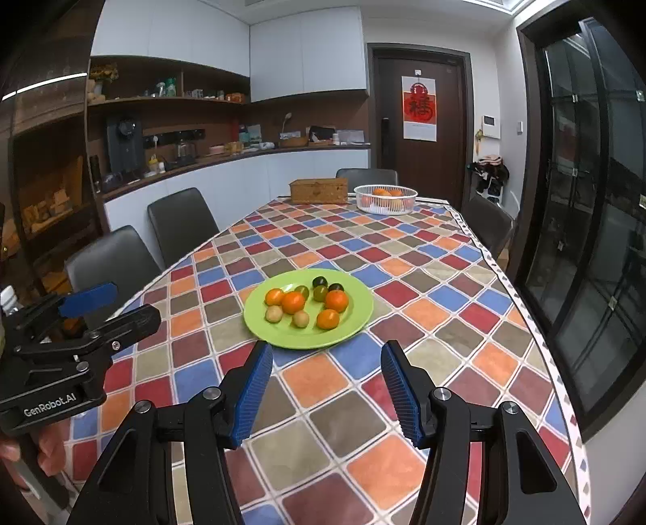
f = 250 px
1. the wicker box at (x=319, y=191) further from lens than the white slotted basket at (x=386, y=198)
yes
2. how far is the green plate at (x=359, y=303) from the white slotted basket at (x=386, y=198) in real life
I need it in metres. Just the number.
0.559
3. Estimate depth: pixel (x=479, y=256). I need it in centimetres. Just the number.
58.4
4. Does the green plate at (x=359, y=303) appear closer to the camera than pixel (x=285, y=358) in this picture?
no
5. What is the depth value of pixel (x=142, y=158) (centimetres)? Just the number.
109.5
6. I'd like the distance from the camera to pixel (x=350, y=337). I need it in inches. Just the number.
14.5
